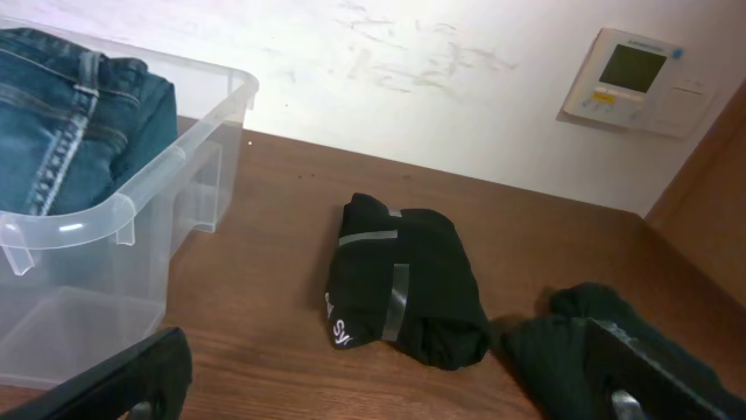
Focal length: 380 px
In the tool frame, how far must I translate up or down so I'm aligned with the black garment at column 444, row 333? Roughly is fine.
Down by 13 cm
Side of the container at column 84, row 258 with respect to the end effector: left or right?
Left
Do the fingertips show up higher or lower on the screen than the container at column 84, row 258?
Lower
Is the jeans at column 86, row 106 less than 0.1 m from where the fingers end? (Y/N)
N
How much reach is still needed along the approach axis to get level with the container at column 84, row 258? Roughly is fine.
About 8 cm
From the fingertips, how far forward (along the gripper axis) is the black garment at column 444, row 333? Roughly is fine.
About 15 cm
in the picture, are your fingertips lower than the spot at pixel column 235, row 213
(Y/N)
Y
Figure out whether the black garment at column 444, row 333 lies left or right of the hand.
Right
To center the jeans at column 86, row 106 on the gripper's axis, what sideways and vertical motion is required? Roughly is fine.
Left by 20 cm and up by 3 cm
